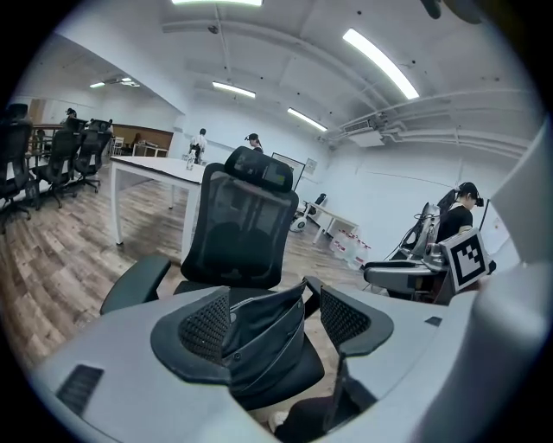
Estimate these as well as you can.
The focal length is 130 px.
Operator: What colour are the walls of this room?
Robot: White
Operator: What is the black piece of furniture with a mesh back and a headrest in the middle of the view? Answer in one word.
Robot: Chair
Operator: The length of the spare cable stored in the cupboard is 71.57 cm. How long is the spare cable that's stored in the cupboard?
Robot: The spare cable is 71.57 cm long.
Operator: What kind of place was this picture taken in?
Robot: It was taken in an indoor office or workshop space with a wood-look floor.
Operator: Let me know the depth of the bag at (x=263, y=333). No need to be exact. Spell it out.
Robot: Twenty-four centimetres
